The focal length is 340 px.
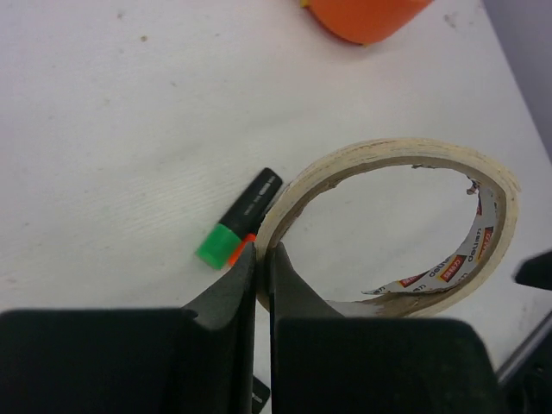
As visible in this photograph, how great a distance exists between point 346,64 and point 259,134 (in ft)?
0.52

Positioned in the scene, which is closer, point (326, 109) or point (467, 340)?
point (467, 340)

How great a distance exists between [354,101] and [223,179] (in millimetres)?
195

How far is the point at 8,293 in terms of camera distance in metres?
0.23

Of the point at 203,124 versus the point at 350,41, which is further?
the point at 350,41

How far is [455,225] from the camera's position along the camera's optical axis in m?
0.44

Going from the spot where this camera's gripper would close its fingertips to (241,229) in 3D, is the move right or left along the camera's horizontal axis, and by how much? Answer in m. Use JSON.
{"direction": "left", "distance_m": 0.027}

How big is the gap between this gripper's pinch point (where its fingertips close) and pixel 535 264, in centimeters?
13.3

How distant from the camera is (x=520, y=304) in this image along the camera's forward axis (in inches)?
18.43

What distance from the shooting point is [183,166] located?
30.0 cm

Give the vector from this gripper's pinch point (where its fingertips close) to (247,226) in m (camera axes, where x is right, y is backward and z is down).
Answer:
(-0.022, -0.155, -0.009)

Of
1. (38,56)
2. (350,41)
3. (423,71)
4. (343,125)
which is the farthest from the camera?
(423,71)

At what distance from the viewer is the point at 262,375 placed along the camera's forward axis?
296 mm

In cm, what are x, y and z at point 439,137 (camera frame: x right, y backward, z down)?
(21.6, -45.7, -9.9)

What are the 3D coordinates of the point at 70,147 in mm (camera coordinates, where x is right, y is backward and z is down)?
(-168, -264, -49)

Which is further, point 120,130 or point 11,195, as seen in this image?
point 120,130

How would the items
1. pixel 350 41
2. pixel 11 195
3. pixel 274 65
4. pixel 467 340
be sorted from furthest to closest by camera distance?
pixel 350 41
pixel 274 65
pixel 11 195
pixel 467 340

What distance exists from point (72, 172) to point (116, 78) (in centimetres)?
9.1

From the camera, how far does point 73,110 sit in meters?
0.27

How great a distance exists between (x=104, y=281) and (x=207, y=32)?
25.3 cm

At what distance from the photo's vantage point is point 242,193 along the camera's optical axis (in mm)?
306

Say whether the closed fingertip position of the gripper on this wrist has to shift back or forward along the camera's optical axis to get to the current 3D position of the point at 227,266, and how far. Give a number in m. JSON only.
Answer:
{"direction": "back", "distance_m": 0.035}

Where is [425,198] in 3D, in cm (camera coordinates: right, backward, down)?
(18.3, -42.4, -1.4)

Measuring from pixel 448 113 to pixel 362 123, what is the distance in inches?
6.44

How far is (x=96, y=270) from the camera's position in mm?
257

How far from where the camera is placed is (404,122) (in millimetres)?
432
